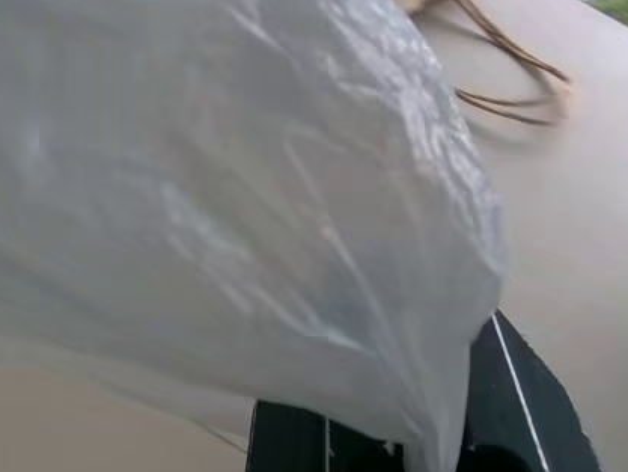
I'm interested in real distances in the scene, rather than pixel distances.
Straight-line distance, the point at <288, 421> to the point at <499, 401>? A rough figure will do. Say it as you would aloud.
One inch.
